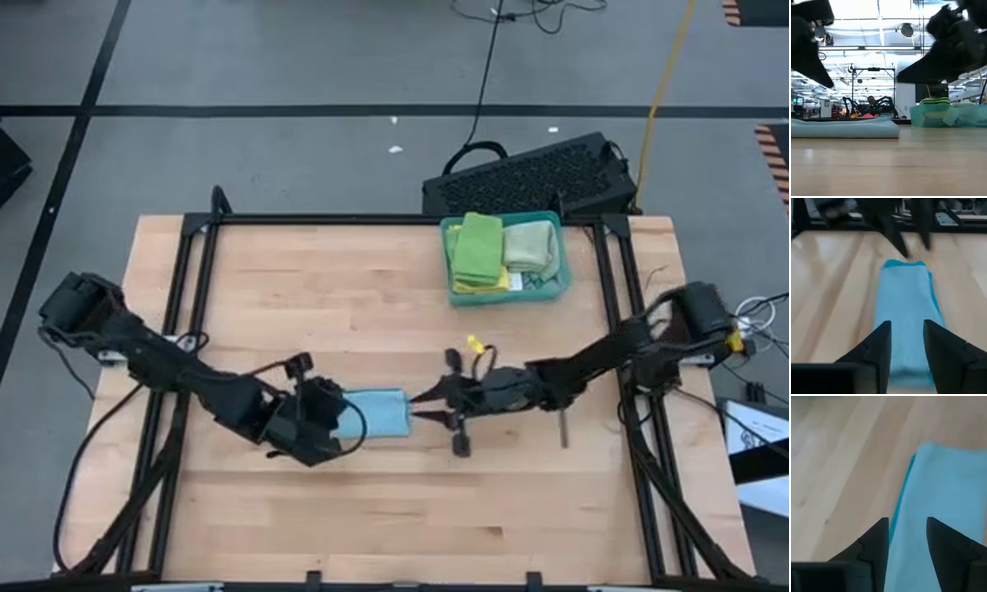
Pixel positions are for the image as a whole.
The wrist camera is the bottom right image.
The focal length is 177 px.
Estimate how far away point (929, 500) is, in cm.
20.0
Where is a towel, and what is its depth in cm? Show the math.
Location: (951, 494)
Endpoints: (894, 514), (984, 528)
Size in pixels = √((984 - 894)² + (528 - 514)²) = 91 px
Physical size ≈ 9.4 cm
Depth = focal length × physical size / size in pixels = 177 × 9.4 / 91 = 18.3 cm
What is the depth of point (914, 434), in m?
0.241
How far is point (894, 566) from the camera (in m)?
0.181
